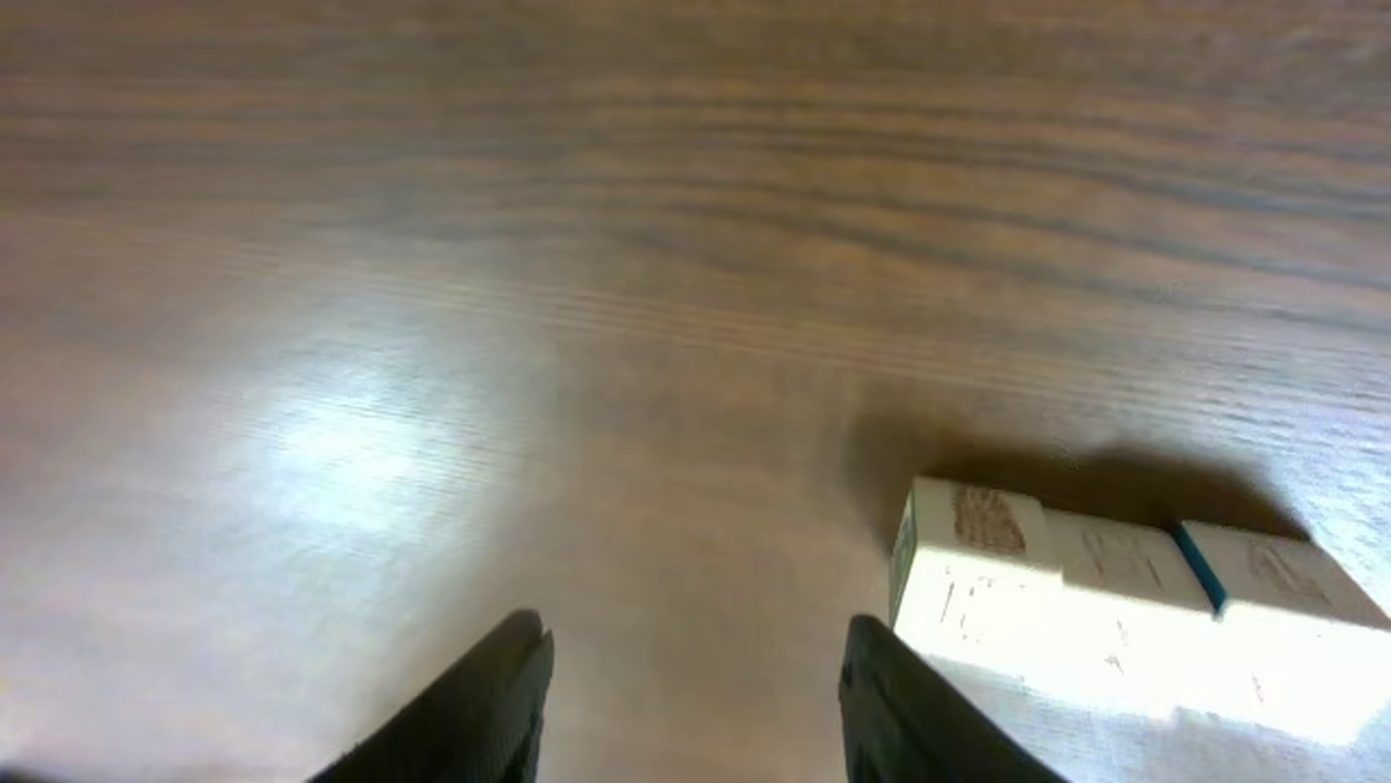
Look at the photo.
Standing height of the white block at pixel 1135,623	1.2 in
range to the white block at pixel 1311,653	5.4 in
